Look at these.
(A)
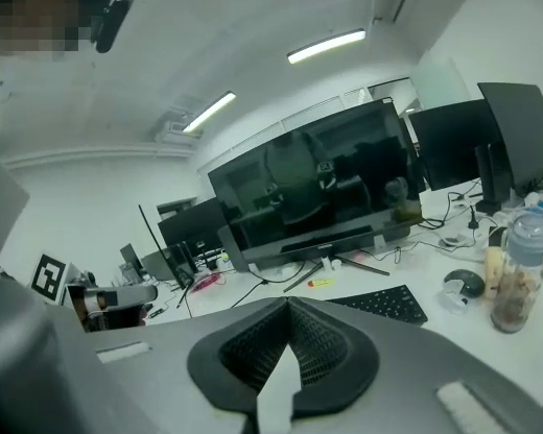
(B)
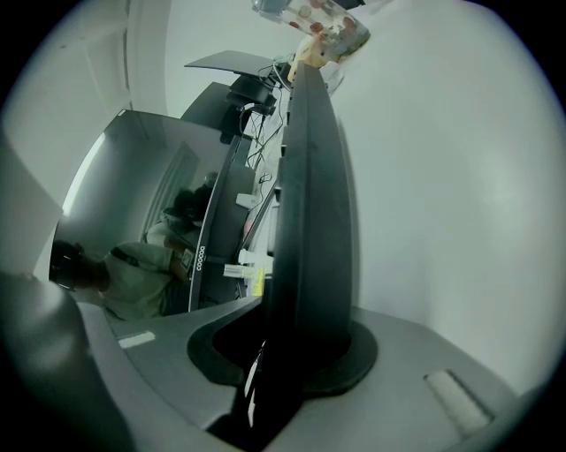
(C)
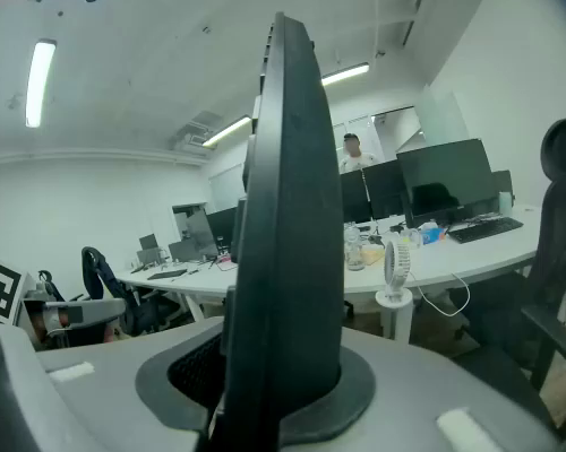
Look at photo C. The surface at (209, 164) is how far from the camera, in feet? 14.3 ft
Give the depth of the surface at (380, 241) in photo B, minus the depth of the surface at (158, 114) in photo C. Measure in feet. -7.9 ft
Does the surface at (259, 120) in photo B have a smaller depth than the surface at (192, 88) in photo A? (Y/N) Y
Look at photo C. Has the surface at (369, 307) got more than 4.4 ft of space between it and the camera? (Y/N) Y
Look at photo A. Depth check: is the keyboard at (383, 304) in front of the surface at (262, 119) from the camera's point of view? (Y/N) Y
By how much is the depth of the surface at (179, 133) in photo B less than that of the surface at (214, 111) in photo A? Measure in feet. 7.3 ft
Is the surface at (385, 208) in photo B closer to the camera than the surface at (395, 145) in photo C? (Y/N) Y
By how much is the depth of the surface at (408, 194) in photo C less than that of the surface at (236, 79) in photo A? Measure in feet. 6.1 ft
